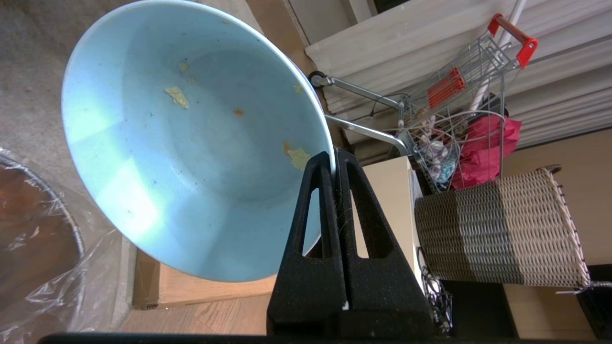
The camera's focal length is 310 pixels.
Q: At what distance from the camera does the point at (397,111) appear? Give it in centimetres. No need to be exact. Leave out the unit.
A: 137
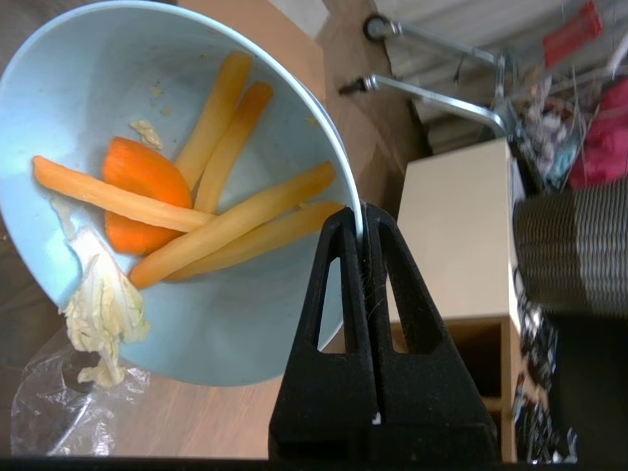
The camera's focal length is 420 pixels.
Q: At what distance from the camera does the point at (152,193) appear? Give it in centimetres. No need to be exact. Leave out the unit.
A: 16
